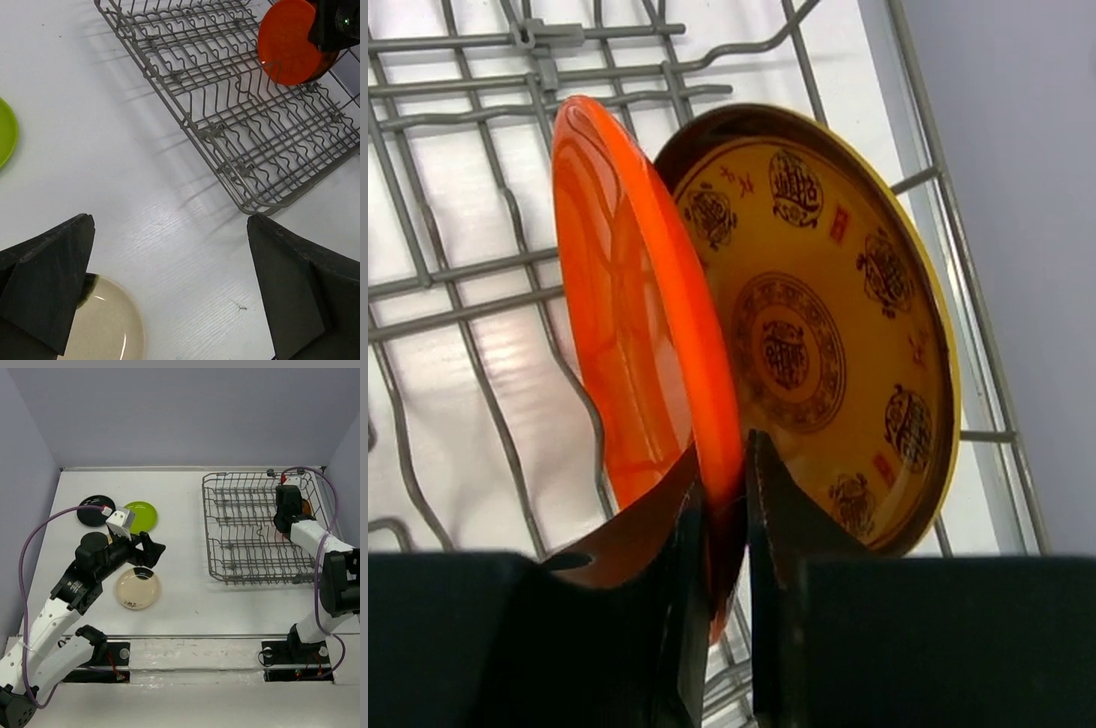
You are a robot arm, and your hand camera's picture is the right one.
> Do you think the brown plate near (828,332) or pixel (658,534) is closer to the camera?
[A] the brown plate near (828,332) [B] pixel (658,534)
[B] pixel (658,534)
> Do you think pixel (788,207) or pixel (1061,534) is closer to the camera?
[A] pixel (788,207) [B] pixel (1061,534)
[A] pixel (788,207)
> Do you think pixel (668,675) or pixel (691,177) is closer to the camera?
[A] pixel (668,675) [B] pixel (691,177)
[A] pixel (668,675)
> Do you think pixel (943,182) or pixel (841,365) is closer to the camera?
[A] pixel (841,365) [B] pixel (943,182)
[A] pixel (841,365)
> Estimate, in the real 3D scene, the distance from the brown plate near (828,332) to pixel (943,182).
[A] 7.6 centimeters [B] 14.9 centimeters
[A] 7.6 centimeters
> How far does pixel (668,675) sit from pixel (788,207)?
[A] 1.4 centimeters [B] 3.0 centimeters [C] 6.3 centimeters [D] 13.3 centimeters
[D] 13.3 centimeters
